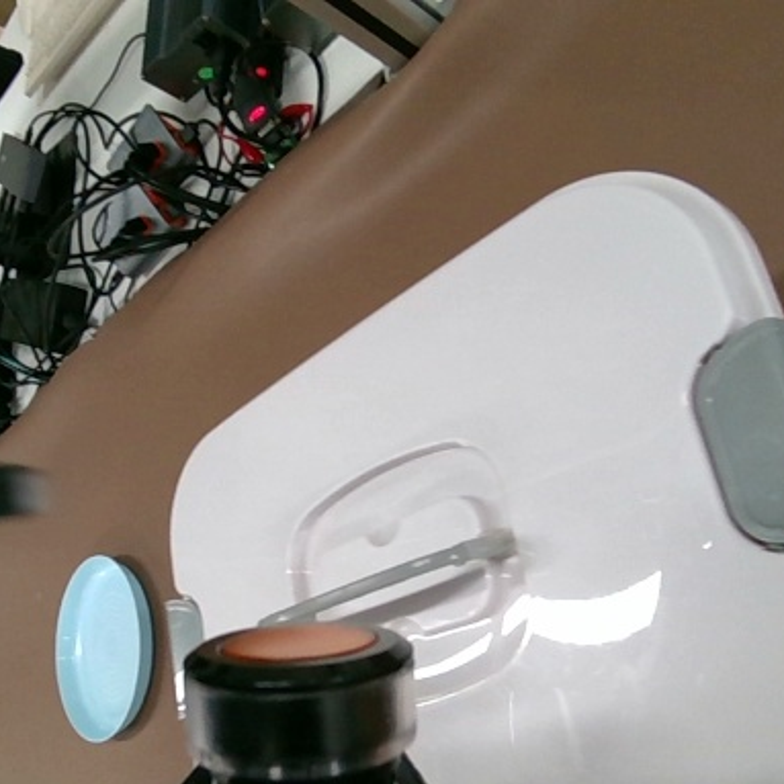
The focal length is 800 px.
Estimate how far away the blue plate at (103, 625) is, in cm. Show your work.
Real span ≈ 18.4 cm
Edges: (104, 557), (104, 739)
Span in the image = 739 − 557 = 182 px
Depth = focal length × real span / span in the image = 800 × 18.4 / 182 = 80.9 cm
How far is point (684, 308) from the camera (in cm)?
24.6
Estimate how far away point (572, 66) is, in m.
0.468
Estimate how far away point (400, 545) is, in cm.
32.9
